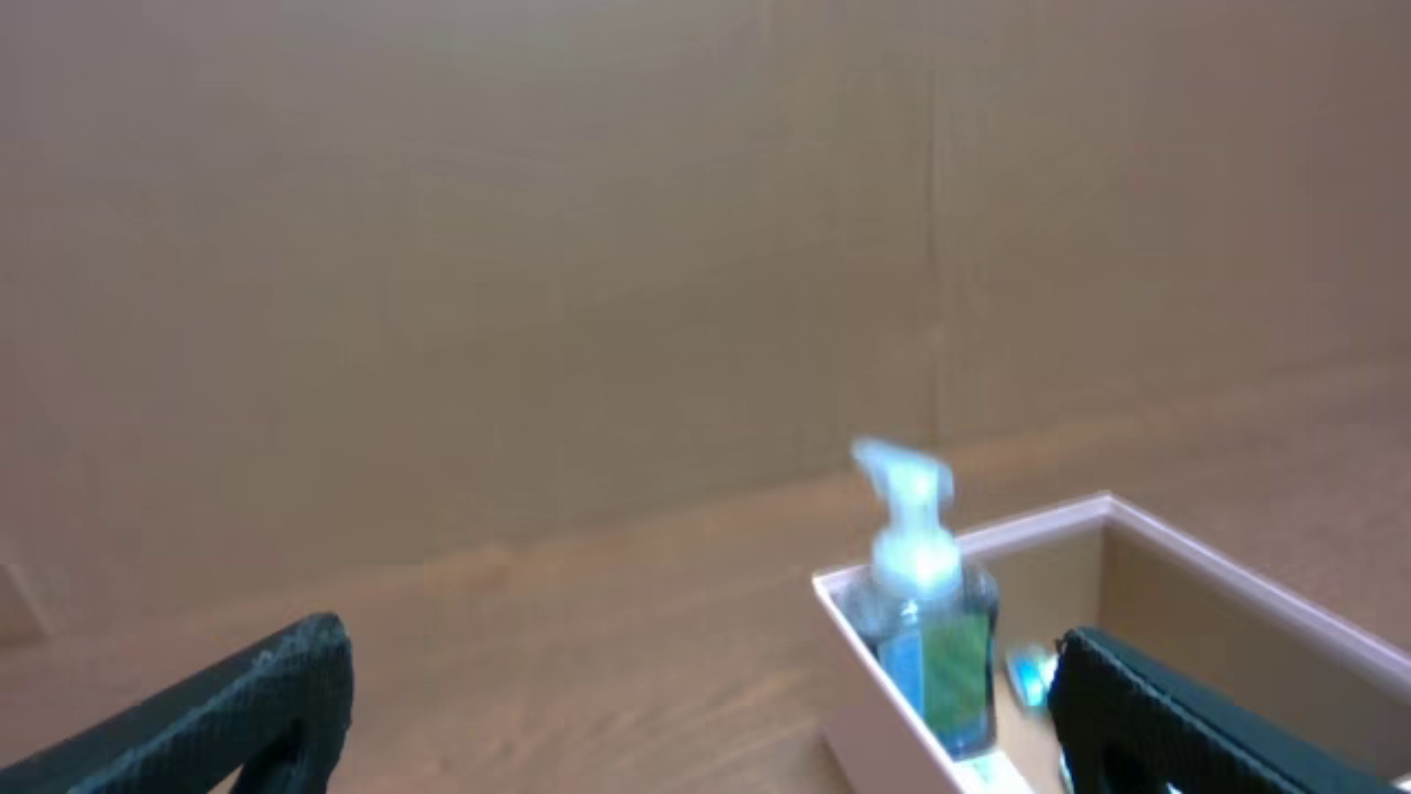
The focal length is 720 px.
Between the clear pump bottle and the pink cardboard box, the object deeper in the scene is the pink cardboard box.
